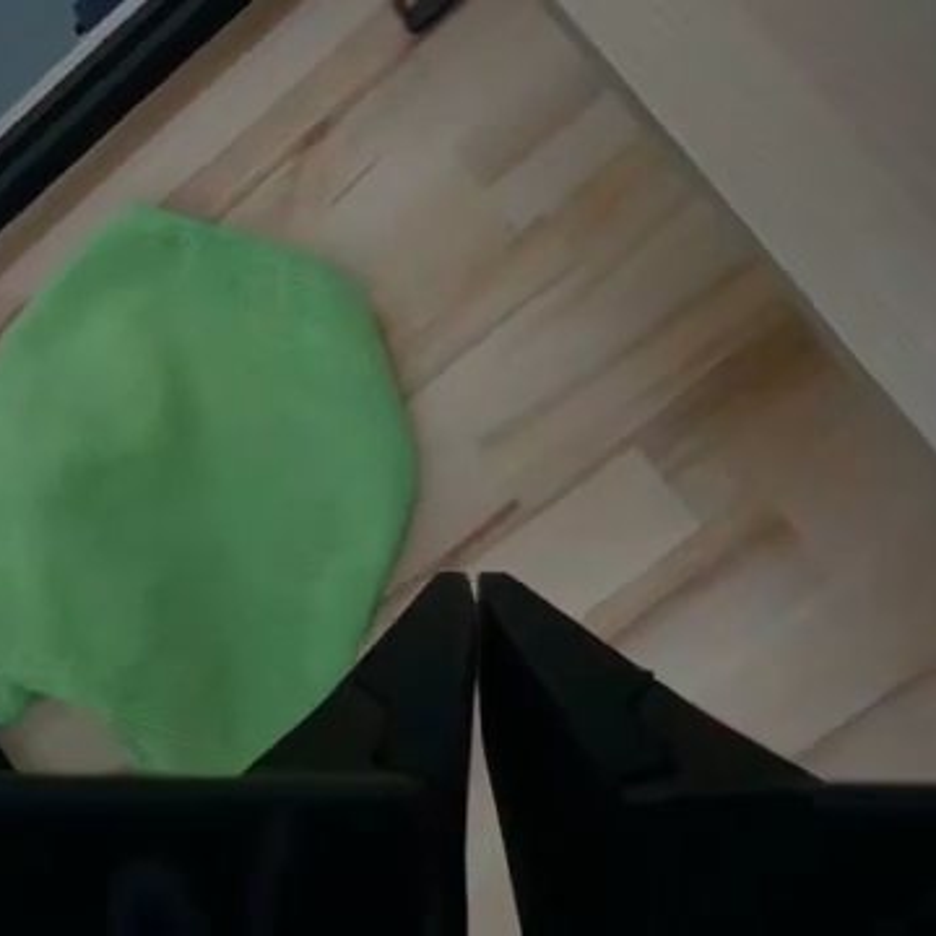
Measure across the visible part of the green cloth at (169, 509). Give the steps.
Physical span ≈ 19.7 cm
Edge pixels: (40, 696), (334, 273)
Span in pixels = √((334 - 40)² + (696 - 273)²) = 515 px
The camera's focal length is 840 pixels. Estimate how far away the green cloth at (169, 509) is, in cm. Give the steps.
Distance = focal length · physical span / span in pixels = 840 · 19.7 / 515 = 32.1 cm
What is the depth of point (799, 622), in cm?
32.4
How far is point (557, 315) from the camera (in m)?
0.339
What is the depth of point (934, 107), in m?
0.184
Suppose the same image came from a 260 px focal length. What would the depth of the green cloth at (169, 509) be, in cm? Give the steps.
Distance = focal length · physical span / span in pixels = 260 · 19.7 / 515 = 9.9 cm
